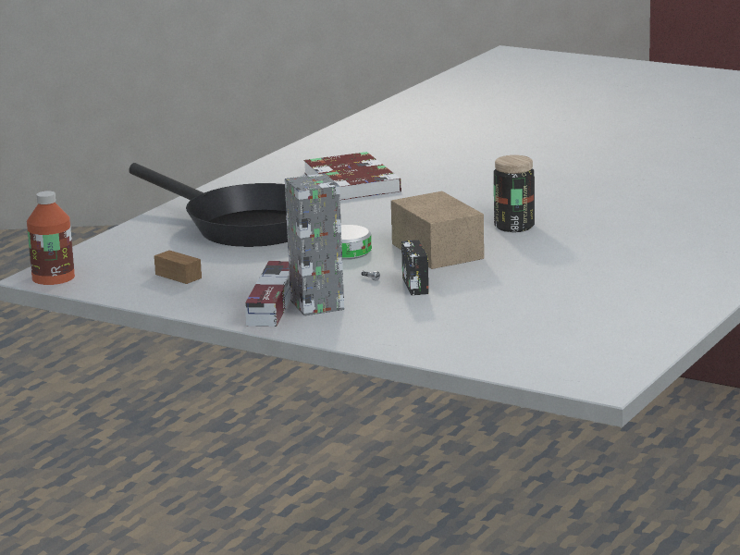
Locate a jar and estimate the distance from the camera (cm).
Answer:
[513,193], 342.2 cm

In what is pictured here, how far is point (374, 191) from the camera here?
3.67 m

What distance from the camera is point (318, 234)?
121.12 inches

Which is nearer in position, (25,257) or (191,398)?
(191,398)

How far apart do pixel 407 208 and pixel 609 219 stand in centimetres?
38.6

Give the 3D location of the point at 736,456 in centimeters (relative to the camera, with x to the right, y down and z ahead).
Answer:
(85.5, 41.7, 471.8)

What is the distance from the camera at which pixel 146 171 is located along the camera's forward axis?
3.63 m

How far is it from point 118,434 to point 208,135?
5.458 feet

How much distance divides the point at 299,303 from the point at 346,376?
2.13 meters

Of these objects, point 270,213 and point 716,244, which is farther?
point 270,213

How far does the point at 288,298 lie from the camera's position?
124.44 inches

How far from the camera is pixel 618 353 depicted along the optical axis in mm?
2929

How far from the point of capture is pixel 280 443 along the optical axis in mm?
4868

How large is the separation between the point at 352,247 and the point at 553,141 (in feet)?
2.51

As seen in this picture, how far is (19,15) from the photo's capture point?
6235 millimetres

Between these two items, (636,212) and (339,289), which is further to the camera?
(636,212)

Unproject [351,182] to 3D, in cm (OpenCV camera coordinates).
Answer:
(-3.3, -17.1, 366.2)

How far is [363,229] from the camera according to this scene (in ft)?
11.10
